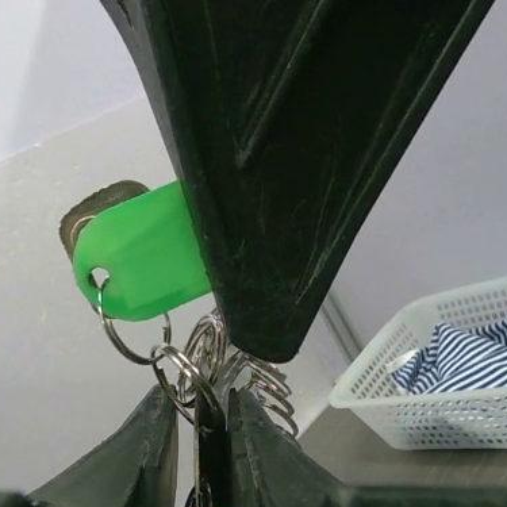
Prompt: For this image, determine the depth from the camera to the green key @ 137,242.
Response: 0.11 m

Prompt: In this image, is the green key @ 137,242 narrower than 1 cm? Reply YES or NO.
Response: NO

